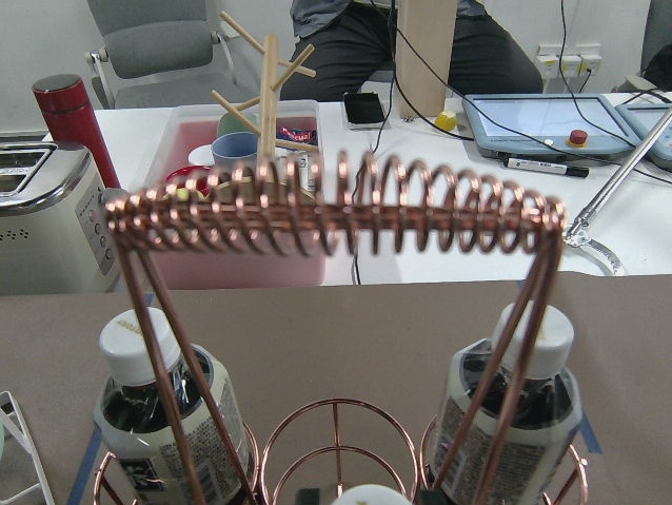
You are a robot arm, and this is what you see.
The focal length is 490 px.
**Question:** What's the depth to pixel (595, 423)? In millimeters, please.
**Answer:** About 403 mm.

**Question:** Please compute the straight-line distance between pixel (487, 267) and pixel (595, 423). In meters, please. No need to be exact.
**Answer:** Approximately 0.32 m.

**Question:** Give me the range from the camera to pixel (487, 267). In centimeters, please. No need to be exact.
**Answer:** About 70 cm.

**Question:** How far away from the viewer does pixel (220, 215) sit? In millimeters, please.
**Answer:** The camera is 98 mm from pixel (220, 215).

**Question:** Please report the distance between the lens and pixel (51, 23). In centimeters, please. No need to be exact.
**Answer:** About 205 cm from the camera.

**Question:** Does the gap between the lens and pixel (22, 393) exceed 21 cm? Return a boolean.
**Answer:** true

